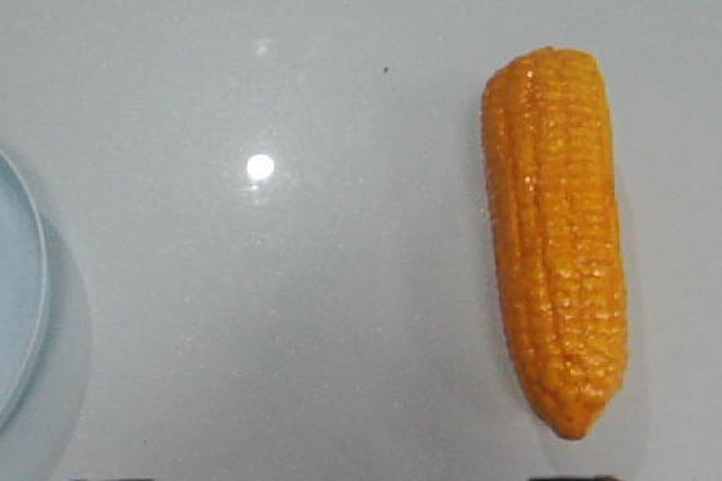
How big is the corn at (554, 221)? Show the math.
Actual size ≈ 13.2 cm
Endpoints: (539, 51), (574, 438)
Size in the image = √((574 - 539)² + (438 - 51)²) = 389 px
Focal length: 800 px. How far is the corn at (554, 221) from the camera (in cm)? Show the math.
Distance = focal length · actual size / size in the image = 800 · 13.2 / 389 = 27.1 cm
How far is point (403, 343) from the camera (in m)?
0.296
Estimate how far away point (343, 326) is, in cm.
30.1
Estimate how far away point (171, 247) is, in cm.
32.2
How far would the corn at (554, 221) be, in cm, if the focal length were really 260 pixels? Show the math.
Distance = focal length · actual size / size in the image = 260 · 13.2 / 389 = 8.8 cm
